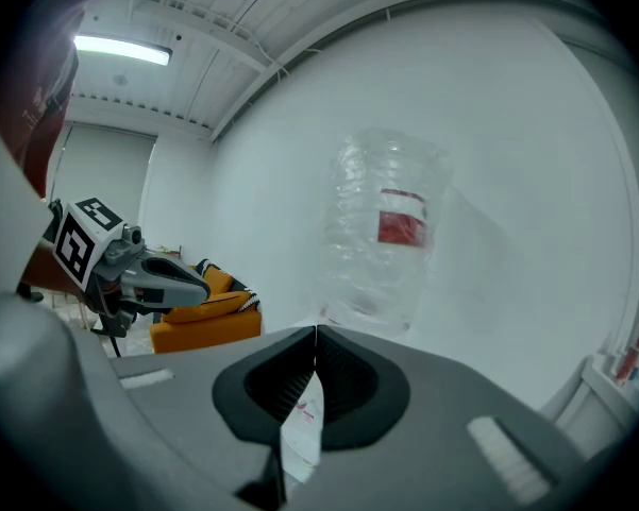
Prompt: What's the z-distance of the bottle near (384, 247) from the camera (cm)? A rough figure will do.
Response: It's about 31 cm away.

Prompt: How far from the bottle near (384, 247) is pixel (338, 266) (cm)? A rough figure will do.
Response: 11 cm

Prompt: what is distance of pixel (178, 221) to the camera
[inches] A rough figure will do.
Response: Estimated at 83 in.

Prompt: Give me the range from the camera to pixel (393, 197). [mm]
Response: It's roughly 295 mm from the lens.

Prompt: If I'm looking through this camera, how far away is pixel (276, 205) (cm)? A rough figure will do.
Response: Somewhere near 102 cm.

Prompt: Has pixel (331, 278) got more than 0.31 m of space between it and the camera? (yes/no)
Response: Yes.

